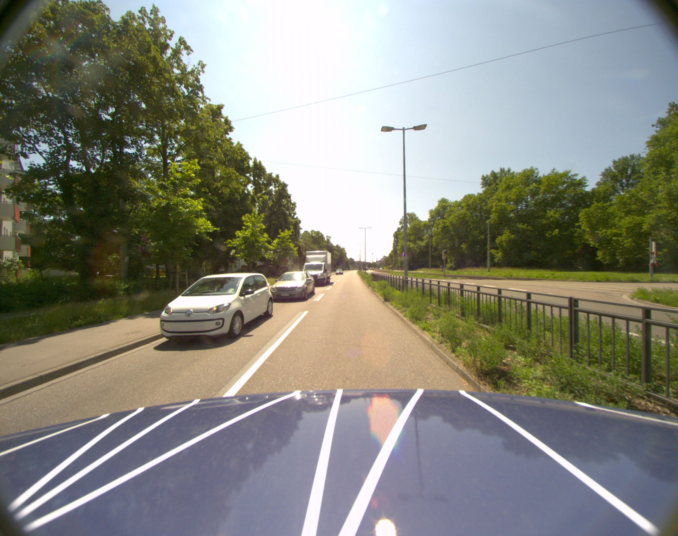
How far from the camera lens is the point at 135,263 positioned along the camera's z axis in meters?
15.1

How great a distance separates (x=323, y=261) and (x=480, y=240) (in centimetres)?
5097

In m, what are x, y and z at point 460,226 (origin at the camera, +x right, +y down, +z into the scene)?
(32.49, -11.99, 64.26)

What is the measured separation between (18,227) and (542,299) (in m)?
47.4

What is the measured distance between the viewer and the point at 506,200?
56415 millimetres

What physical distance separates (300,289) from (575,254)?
6695 cm

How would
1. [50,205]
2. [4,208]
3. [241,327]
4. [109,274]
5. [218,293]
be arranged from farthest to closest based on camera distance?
[4,208] → [109,274] → [50,205] → [218,293] → [241,327]

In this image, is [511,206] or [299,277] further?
[511,206]

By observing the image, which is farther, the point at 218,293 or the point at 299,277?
the point at 299,277

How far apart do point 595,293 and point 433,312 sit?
1306 cm

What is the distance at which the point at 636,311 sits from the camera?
341 inches

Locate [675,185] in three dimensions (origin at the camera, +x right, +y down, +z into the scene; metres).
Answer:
(38.78, -9.79, 27.52)

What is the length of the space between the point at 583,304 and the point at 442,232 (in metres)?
61.9

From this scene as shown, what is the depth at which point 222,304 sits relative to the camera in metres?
5.44

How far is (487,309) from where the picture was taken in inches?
204

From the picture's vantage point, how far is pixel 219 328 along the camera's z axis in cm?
499

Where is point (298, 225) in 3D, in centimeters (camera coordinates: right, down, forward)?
(-697, -742, 3949)

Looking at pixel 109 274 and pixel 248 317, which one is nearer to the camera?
pixel 248 317

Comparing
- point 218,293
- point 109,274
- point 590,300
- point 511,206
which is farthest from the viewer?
point 511,206

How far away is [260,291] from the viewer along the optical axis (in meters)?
7.72

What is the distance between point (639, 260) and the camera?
3986cm

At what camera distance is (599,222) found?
35883 millimetres

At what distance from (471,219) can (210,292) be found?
263 ft
